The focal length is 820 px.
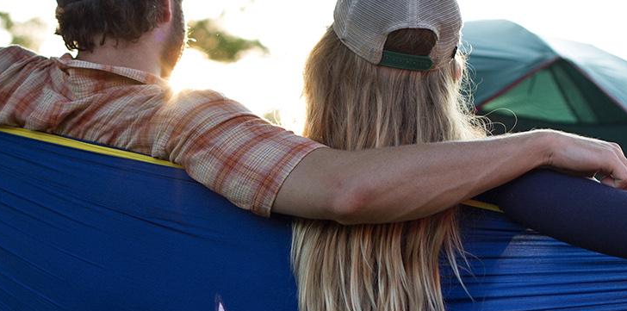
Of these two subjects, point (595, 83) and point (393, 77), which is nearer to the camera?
point (393, 77)

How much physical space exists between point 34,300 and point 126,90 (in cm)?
38

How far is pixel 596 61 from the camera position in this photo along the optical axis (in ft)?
10.8

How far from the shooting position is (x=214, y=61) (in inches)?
281

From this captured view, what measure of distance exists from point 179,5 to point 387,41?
1.60ft

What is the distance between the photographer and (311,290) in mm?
1191

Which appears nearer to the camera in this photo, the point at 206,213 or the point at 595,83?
the point at 206,213

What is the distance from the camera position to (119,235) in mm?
1254

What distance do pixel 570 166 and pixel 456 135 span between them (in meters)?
0.20

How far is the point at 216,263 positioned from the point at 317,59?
400mm

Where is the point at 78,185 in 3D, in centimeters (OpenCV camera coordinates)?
(-37, 5, 128)

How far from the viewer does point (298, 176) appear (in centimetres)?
114

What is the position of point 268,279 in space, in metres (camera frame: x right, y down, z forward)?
(-0.07, 0.18, 1.20)

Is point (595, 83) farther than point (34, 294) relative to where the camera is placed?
Yes

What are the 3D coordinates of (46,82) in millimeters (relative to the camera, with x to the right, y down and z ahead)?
(-457, -126, 1385)

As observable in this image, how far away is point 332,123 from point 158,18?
0.42 meters

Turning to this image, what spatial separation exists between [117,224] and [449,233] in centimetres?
51

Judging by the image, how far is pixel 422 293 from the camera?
122 centimetres

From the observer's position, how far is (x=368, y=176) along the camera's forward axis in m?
1.11

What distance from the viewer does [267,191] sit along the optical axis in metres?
1.14

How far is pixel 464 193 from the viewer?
114 centimetres
